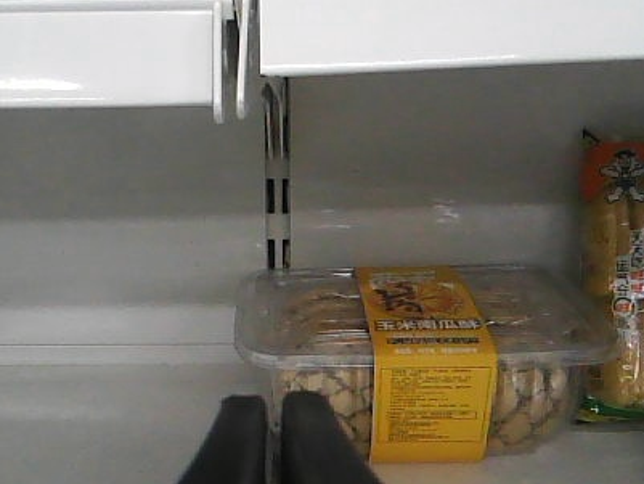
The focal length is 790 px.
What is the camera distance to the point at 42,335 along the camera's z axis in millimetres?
644

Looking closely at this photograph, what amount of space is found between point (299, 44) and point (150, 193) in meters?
0.406

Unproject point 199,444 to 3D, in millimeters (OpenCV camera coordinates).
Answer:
(-85, 142, 550)

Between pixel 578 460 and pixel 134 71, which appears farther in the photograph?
pixel 578 460

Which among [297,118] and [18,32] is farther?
[297,118]

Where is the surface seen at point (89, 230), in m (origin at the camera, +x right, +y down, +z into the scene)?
(-0.184, -0.009, 0.619)

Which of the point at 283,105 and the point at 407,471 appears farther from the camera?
the point at 283,105

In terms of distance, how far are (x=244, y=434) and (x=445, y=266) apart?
0.537m

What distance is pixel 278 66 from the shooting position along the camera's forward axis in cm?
22.6

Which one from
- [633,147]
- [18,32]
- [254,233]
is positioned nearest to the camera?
[18,32]

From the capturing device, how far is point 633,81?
0.591 meters

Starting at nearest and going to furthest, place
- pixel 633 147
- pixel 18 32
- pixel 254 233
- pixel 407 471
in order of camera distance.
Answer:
pixel 18 32, pixel 407 471, pixel 633 147, pixel 254 233

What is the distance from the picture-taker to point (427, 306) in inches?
20.96

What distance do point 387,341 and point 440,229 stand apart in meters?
0.163

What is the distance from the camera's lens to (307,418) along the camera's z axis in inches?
4.19

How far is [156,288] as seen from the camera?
635 millimetres

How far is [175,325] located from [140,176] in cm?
12.7

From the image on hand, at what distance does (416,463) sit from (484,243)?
190 mm

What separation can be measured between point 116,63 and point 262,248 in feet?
1.294

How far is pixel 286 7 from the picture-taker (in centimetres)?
22.7

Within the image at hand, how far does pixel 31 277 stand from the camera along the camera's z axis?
2.064 ft

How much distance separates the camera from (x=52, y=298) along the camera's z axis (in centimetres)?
63.5

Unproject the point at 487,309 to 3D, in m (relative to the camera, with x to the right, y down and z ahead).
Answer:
(0.109, 0.045, 0.537)
